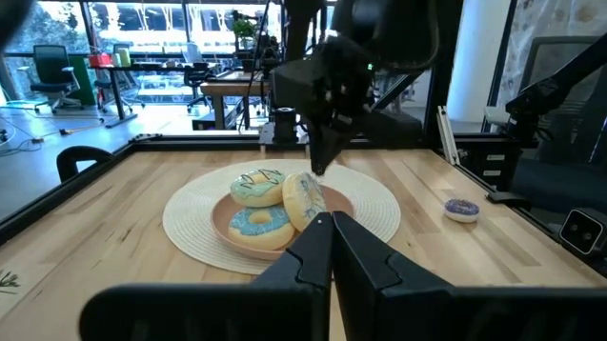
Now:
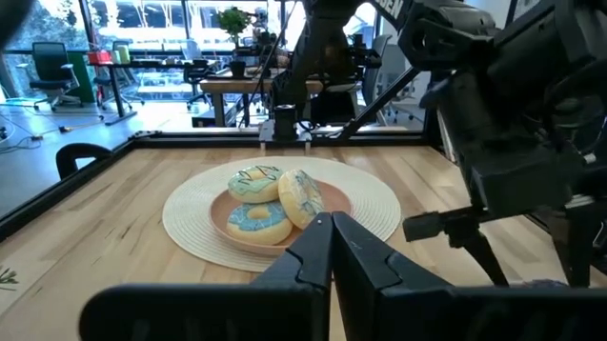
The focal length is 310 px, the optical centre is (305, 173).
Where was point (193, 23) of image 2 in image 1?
[194, 26]
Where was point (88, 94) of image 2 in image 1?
[88, 97]
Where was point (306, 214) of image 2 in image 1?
[309, 220]
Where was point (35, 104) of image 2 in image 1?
[36, 106]
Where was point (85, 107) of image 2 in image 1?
[85, 109]
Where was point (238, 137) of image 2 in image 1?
[238, 140]
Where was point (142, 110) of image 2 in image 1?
[142, 112]
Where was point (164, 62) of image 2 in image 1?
[164, 65]
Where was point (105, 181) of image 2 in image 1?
[105, 184]
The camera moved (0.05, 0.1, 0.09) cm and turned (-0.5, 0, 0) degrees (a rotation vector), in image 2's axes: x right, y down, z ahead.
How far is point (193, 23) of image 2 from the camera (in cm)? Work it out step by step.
Same point in image 1: (194, 26)
Lens distortion: small
Corrected for the turn = (194, 26) rotated by (0.5, 0, 0) degrees = (194, 23)
Disparity in x = 194 − 193 = 1 px, too small to triangulate
Depth by eye ≈ 382.8 cm
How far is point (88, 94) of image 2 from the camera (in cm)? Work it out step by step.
Same point in image 1: (88, 97)
Lens distortion: small
Corrected for the turn = (88, 97) rotated by (0.5, 0, 0) degrees = (88, 94)
Disparity in x = 88 − 88 = 0 px, too small to triangulate
Depth by eye ≈ 429.6 cm
